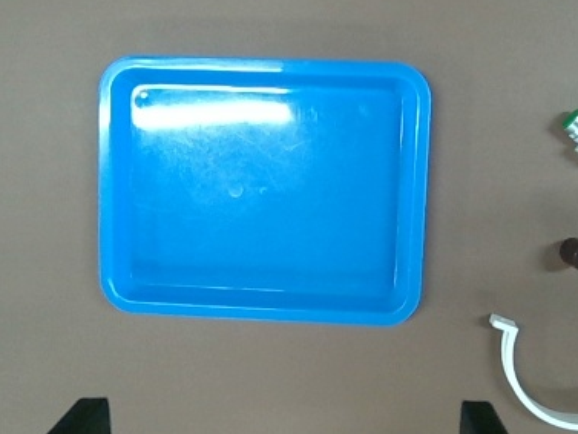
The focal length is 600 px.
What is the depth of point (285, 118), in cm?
61.4
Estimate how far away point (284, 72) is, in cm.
58.5
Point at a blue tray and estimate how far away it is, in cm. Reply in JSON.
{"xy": [264, 181], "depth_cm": 62.2}
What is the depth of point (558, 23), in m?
0.590
